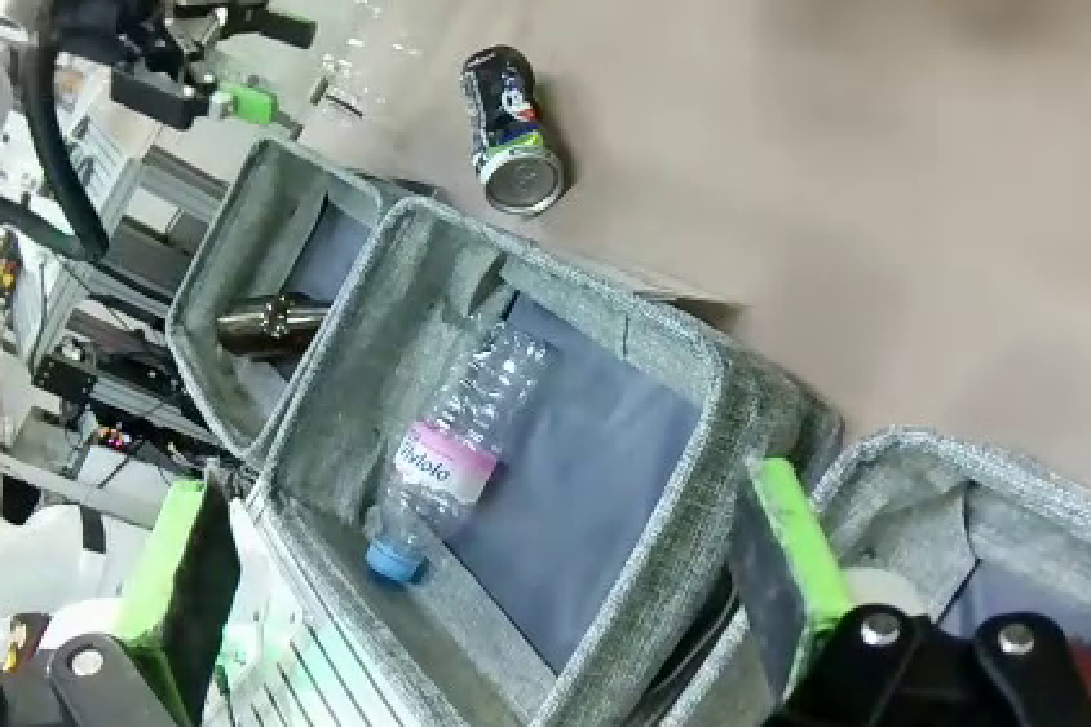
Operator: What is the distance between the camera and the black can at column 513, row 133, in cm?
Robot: 63.2
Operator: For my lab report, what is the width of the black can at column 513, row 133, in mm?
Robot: 53
